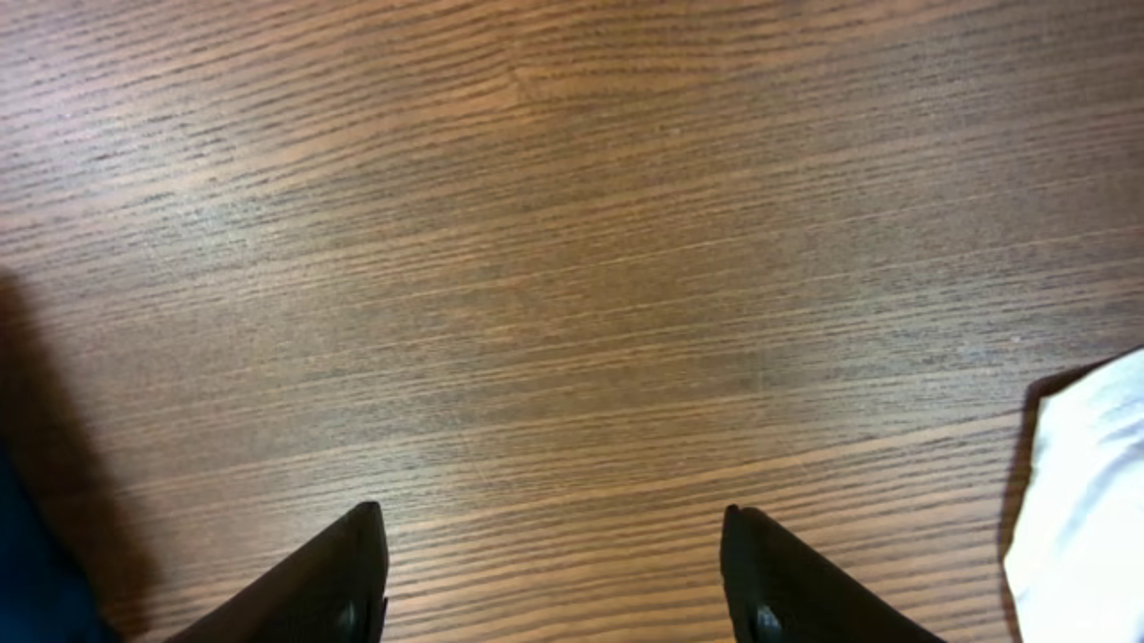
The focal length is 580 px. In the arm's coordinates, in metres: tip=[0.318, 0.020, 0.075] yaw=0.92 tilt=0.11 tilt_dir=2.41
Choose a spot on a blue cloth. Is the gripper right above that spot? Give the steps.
Blue cloth: pixel (49, 615)
Going straight down, the gripper lands at: (565, 344)
Gap right in the picture ≈ -0.169 m
Gap up in the picture ≈ -0.088 m
Picture right, in the arm's axes = (cos(yaw), sin(yaw)) = (cos(0.92), sin(0.92)) = (0.606, 0.796)
Picture up, in the arm's axes = (-sin(yaw), cos(yaw)) = (-0.796, 0.606)
Move = gap right × picture right + gap up × picture up = -0.169 × (0.606, 0.796) + (-0.088) × (-0.796, 0.606) = (-0.032, -0.188) m
Target = tip + move = (0.318, 0.020) + (-0.032, -0.188) = (0.286, -0.168) m
Distance to move = √((-0.032)² + (-0.188)²) = 0.191 m
Lined up (within 0.02 m)? 0.191 ≥ 0.02, so no
